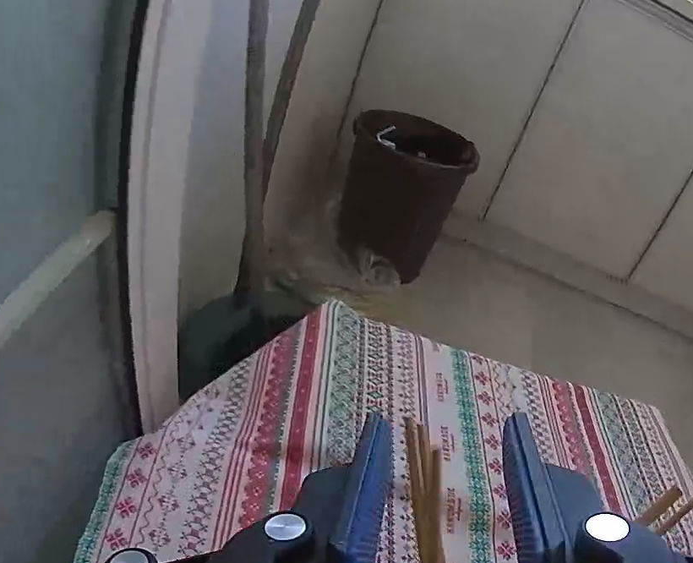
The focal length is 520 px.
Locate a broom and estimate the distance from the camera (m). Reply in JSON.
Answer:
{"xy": [260, 29], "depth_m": 0.457}

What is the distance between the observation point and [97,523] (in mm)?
332

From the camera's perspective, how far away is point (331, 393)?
1.587ft

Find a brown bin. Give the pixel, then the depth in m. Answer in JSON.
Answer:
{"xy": [405, 190], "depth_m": 0.936}

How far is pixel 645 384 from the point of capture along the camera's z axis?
1020 millimetres

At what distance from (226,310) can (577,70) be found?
2.758ft

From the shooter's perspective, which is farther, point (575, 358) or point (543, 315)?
point (543, 315)

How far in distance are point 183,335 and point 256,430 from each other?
0.357m

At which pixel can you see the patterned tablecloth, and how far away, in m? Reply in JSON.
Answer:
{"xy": [299, 418], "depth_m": 0.453}

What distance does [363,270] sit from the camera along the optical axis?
99.3 centimetres

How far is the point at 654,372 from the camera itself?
41.59 inches

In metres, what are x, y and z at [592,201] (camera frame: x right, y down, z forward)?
(0.560, -0.191, 1.100)

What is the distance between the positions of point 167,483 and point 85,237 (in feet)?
0.648

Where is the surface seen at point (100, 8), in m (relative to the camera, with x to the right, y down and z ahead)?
(-0.134, -0.139, 0.223)

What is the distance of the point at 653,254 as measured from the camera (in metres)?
1.109

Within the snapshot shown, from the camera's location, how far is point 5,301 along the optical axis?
235mm

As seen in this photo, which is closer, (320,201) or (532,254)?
(320,201)

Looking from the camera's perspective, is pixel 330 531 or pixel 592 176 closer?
pixel 330 531

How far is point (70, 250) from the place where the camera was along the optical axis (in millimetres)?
284

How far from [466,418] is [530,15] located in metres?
0.861
